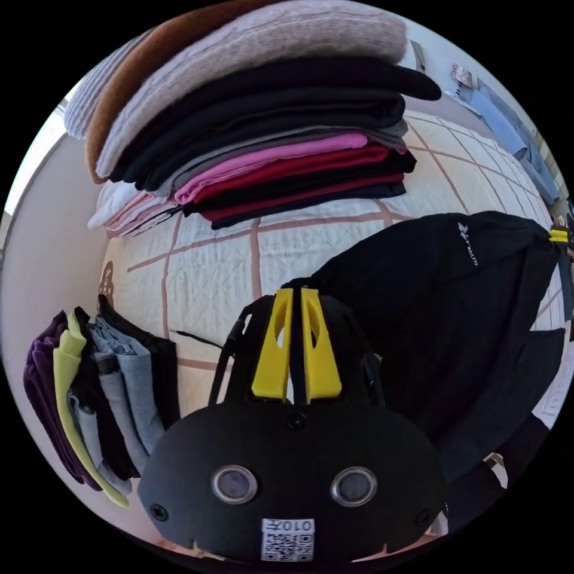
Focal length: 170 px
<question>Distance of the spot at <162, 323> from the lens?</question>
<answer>~278 millimetres</answer>
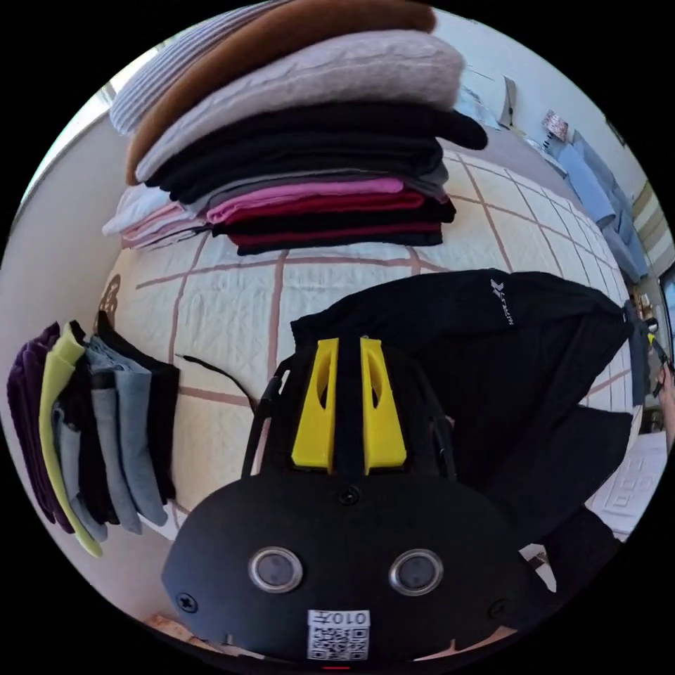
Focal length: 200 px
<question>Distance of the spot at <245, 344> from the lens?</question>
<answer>~268 millimetres</answer>
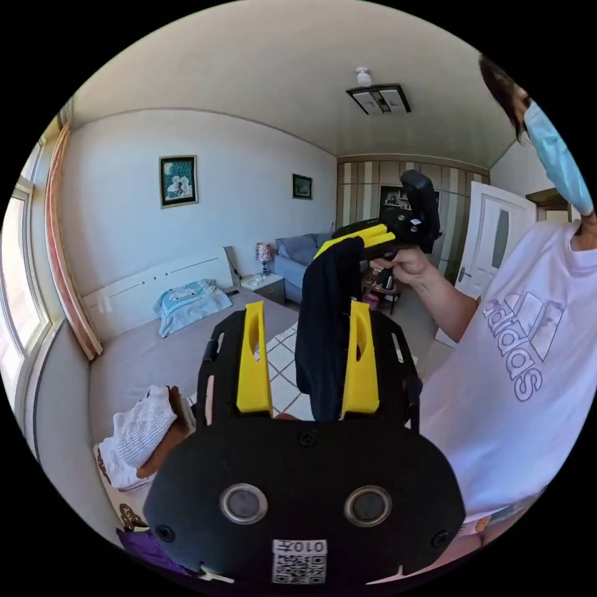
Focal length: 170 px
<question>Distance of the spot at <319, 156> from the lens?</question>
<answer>~2704 millimetres</answer>
